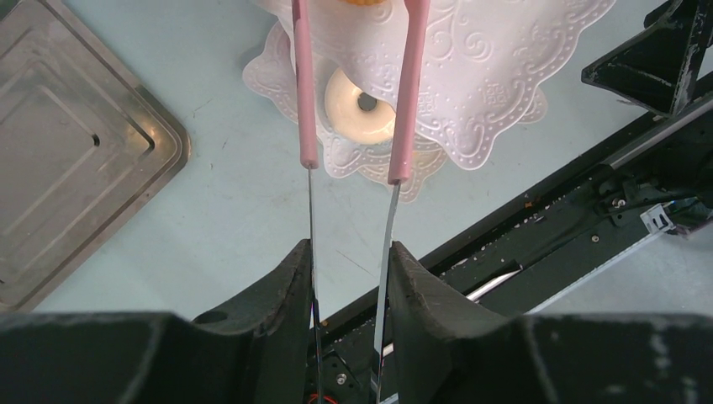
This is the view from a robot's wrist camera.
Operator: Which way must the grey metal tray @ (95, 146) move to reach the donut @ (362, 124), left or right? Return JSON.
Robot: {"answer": "right"}
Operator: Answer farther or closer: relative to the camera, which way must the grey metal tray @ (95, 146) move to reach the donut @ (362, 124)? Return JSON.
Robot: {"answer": "closer"}
